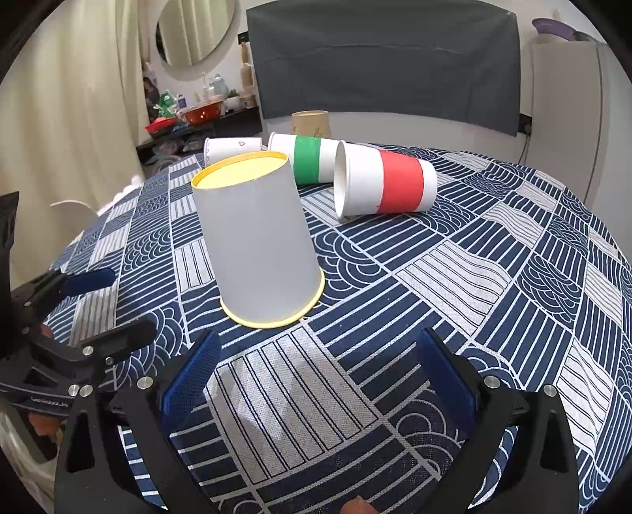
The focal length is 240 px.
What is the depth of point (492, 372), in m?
0.102
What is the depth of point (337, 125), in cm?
90.6
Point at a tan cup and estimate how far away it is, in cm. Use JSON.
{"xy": [312, 123], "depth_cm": 28.5}
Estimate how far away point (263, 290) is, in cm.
13.2
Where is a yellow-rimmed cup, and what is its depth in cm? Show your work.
Position in the image: (268, 275)
Edges: (208, 254), (307, 228)
Size in pixels = √((307 - 208)² + (254 - 228)²) = 102 px
Actual size ≈ 5.7 cm
Distance = focal length · actual size / size in pixels = 240 · 5.7 / 102 = 13.4 cm
